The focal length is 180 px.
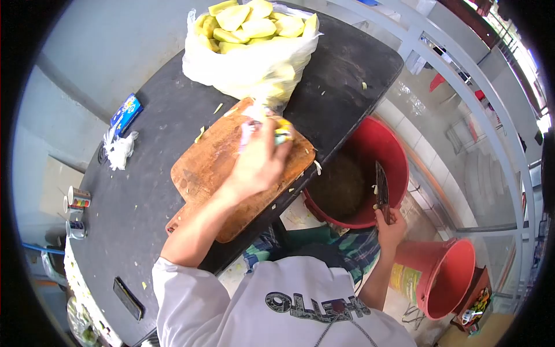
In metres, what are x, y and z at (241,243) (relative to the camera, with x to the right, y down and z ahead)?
(-0.097, 0.159, 0.367)

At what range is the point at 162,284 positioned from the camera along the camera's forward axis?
184 millimetres

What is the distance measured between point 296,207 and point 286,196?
2.364 ft

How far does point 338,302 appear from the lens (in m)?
0.23

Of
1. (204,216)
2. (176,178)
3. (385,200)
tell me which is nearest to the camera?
(204,216)

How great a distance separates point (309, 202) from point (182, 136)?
1.461 feet

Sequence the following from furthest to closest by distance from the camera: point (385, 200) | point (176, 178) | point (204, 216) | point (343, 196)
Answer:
point (343, 196) → point (385, 200) → point (176, 178) → point (204, 216)

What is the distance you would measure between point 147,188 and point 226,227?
11.11 inches

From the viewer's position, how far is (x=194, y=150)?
0.39 metres

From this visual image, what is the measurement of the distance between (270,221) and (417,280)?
836 millimetres

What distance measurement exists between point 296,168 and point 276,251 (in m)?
0.33

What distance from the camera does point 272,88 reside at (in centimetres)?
37.7

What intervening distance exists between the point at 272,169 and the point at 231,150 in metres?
0.16

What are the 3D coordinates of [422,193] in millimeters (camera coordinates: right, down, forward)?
(989, 152, 983)

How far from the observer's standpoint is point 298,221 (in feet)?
3.46

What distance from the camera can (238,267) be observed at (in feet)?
3.28

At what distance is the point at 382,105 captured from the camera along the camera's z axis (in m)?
1.12

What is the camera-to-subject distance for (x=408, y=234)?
1.05 m

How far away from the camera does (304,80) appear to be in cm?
45.6

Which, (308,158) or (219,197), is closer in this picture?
(219,197)

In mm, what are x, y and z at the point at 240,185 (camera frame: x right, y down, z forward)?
(-65, 19, 253)
